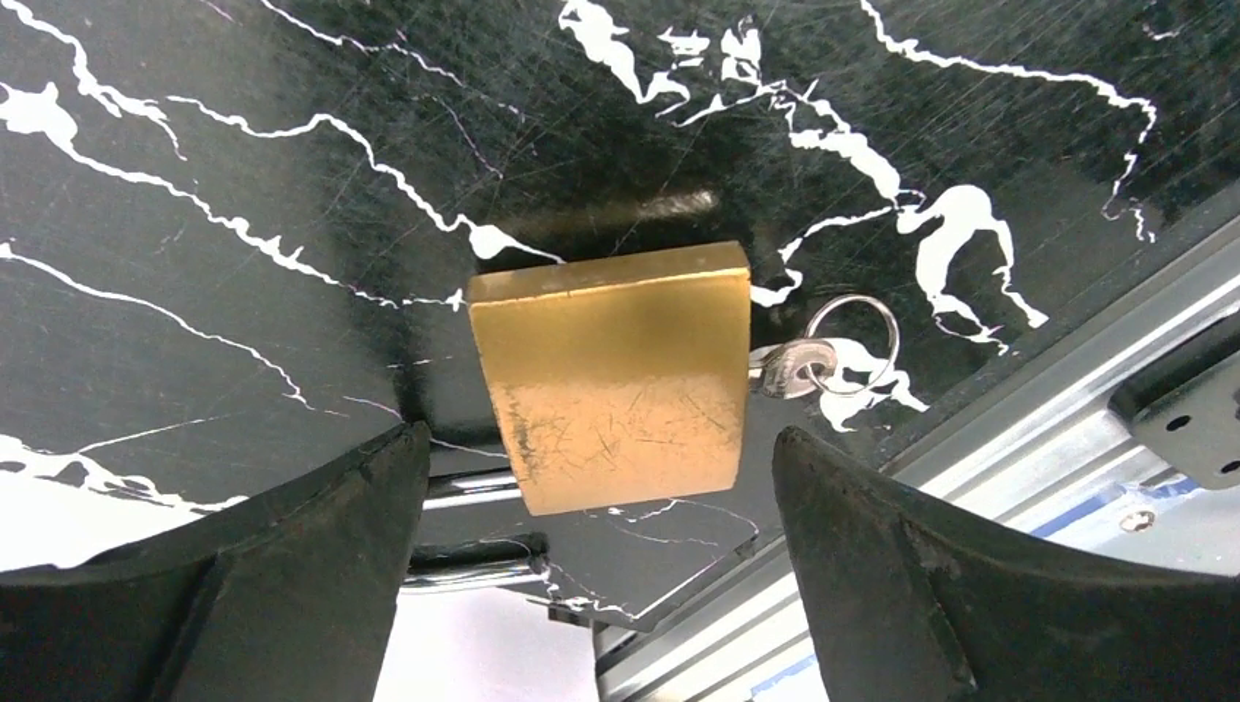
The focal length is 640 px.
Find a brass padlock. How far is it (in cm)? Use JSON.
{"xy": [613, 335], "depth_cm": 11.5}
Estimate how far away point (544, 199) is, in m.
0.113
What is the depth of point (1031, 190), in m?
0.122
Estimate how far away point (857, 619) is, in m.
0.099
